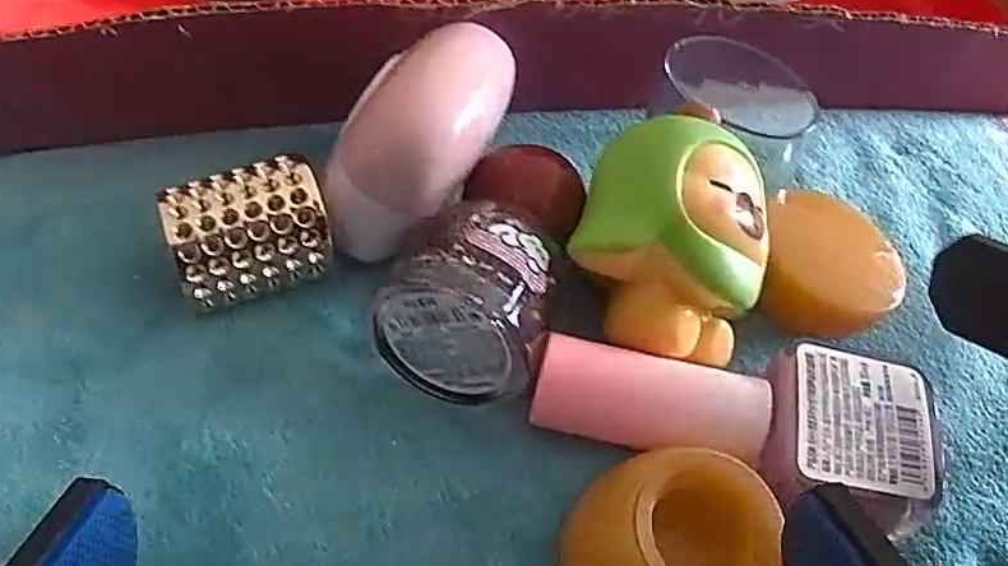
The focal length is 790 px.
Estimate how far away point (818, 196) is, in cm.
16.9
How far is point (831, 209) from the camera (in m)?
0.166
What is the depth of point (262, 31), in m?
0.157
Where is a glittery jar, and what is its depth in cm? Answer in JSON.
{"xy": [466, 302], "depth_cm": 12.8}
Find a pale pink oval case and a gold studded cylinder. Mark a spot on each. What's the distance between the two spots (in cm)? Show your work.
Pale pink oval case: pixel (424, 139), depth ~ 13.8 cm
Gold studded cylinder: pixel (245, 232), depth ~ 14.1 cm
Difference across the image ~ 3.7 cm
Depth difference = 14.1 - 13.8 = 0.3 cm
Total distance = sqrt(difference across the image**2 + depth difference**2) = sqrt(3.7**2 + 0.3**2) = 3.7 cm
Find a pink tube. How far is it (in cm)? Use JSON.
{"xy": [647, 406], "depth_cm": 13.1}
